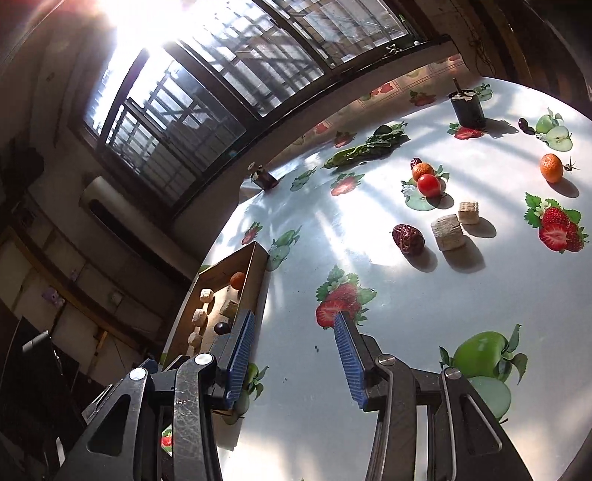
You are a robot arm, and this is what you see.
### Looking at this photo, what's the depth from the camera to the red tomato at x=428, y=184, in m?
0.242 meters

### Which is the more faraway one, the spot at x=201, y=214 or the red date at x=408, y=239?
The spot at x=201, y=214

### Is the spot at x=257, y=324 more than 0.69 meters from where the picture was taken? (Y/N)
N

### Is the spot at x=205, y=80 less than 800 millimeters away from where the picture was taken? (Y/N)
N

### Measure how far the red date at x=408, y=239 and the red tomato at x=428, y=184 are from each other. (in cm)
8.8 centimeters

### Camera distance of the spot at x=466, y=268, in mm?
168 millimeters

